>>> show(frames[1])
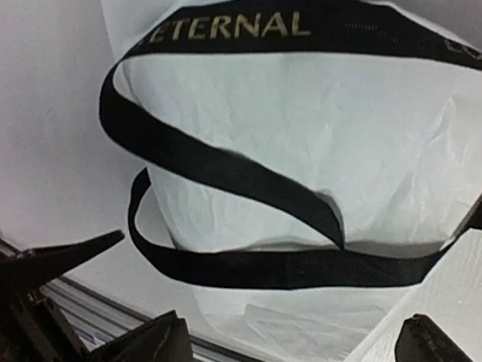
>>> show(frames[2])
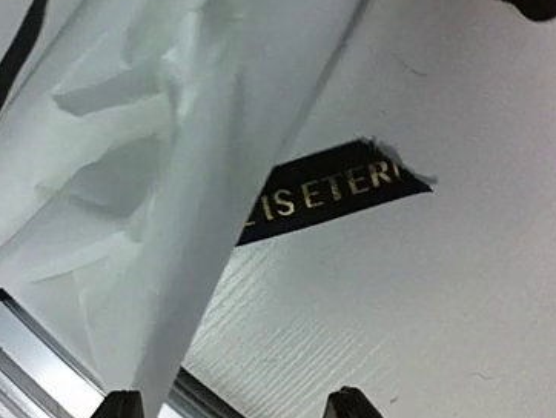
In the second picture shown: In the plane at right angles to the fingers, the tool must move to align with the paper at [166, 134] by 2 centimeters left and 4 centimeters up.
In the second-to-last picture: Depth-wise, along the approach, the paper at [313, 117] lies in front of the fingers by 11 centimeters.
